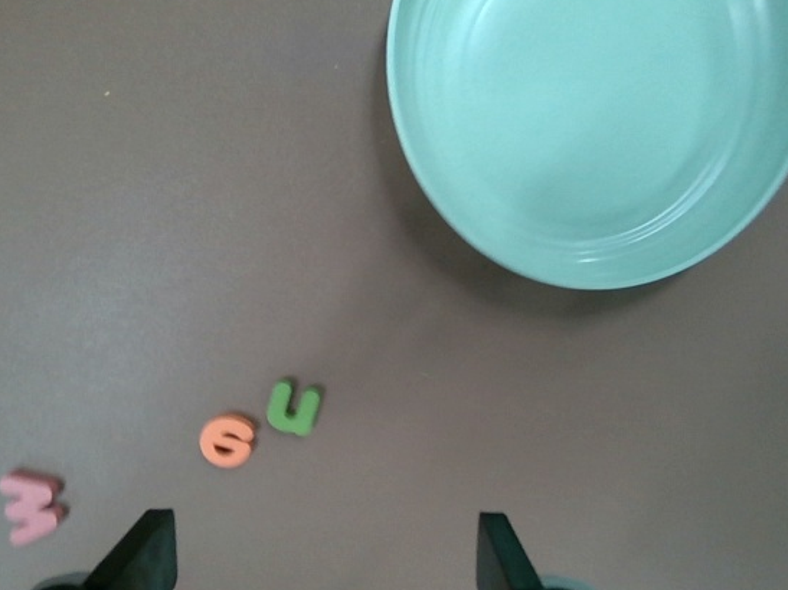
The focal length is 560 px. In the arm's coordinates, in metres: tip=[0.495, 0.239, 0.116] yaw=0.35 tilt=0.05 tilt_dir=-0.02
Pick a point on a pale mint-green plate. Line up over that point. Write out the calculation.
Pale mint-green plate: pixel (597, 128)
Where the gripper would land: (333, 410)
Gap right in the image ~ 0.128 m
Gap up in the image ~ 0.138 m
Image right, in the arm's axes = (cos(yaw), sin(yaw)) = (cos(0.35), sin(0.35)) = (0.939, 0.343)
Image up, in the arm's axes = (-sin(yaw), cos(yaw)) = (-0.343, 0.939)
Move = gap right * image right + gap up * image up = 0.128 * (0.939, 0.343) + 0.138 * (-0.343, 0.939) = (0.073, 0.173) m
New position = tip + move = (0.495, 0.239) + (0.073, 0.173) = (0.568, 0.412) m
Length of the move = sqrt(0.073**2 + 0.173**2) = 0.188 m
Lined up before moving (within 0.02 m)? 0.188 >= 0.02, so no
